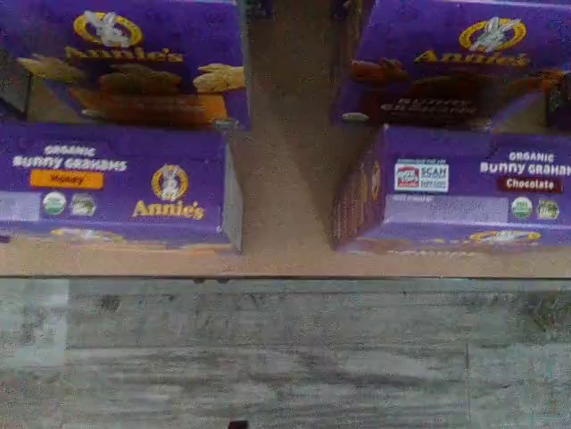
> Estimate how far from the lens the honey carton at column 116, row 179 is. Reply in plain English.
Measured from the camera, the honey carton at column 116, row 179 is 244 millimeters away.
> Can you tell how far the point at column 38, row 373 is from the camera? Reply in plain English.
The camera is separated from the point at column 38, row 373 by 490 millimeters.
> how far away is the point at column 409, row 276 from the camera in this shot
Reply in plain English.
The depth of the point at column 409, row 276 is 453 millimeters.
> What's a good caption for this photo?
Purple boxes of Annie's organic bunny grahams sit on a shelf above a grey wood-look surface.
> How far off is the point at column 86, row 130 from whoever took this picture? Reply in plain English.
The point at column 86, row 130 lies at roughly 246 millimeters from the camera.
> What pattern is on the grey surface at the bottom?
Streaky wood grain
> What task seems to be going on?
Possibly picking or stocking snack boxes on a shelf
